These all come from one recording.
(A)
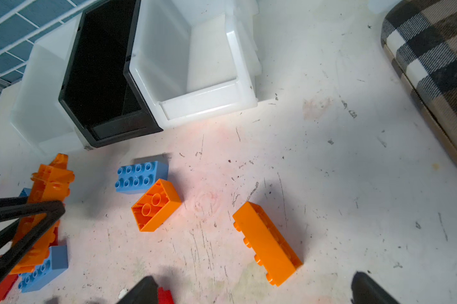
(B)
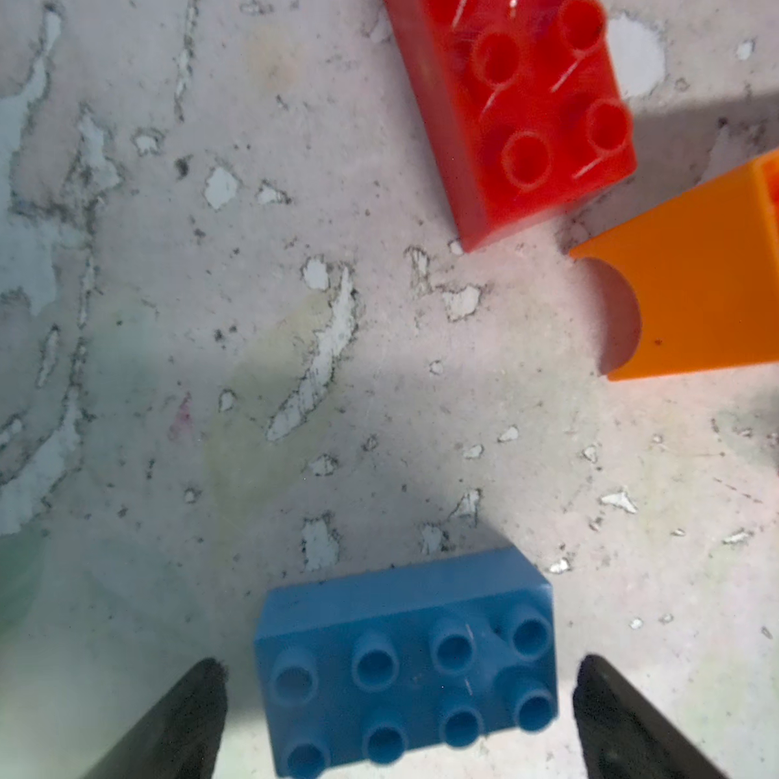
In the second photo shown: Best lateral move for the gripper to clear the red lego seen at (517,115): left.
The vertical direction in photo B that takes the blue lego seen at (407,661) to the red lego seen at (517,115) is up.
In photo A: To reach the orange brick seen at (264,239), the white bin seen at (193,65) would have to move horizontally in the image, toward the right.
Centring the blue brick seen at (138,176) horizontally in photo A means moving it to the right.
